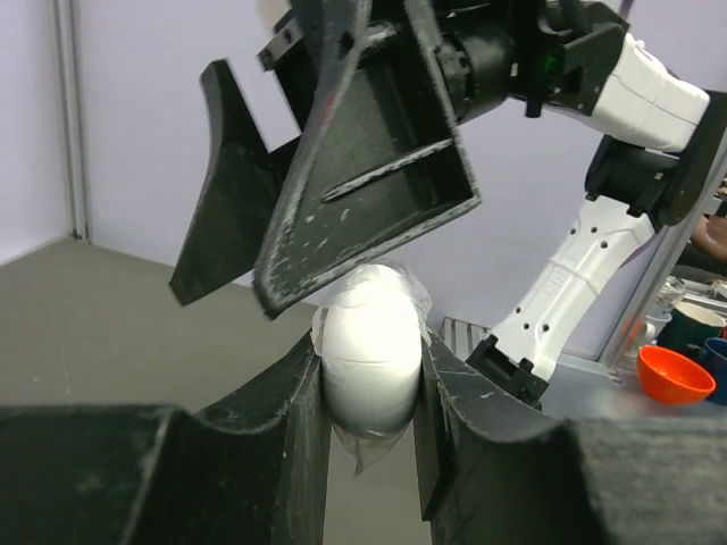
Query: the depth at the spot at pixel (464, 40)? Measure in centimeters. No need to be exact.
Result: 22 centimeters
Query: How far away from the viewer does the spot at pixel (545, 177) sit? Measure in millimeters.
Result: 699 millimeters
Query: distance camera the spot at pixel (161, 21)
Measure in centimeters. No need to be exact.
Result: 69 centimeters
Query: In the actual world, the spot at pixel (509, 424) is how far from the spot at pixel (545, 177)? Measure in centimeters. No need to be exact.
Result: 70 centimeters
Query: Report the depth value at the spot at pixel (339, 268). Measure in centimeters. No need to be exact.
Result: 14 centimeters
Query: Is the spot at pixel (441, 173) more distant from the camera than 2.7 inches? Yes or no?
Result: yes
